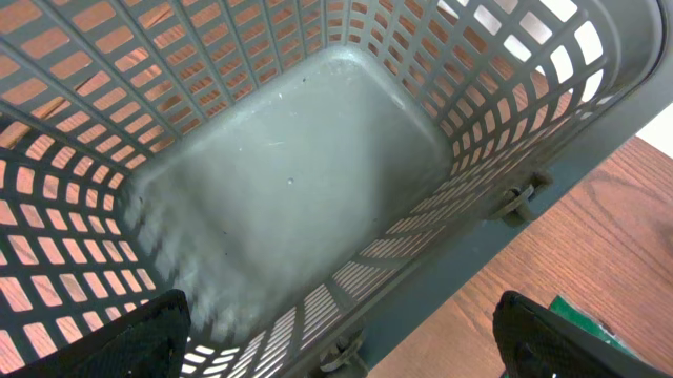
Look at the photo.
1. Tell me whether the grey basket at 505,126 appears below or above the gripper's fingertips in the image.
above
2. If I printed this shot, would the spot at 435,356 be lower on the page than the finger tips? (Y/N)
Y
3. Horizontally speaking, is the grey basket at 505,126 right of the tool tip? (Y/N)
Y
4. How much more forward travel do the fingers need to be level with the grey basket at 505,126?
249 millimeters
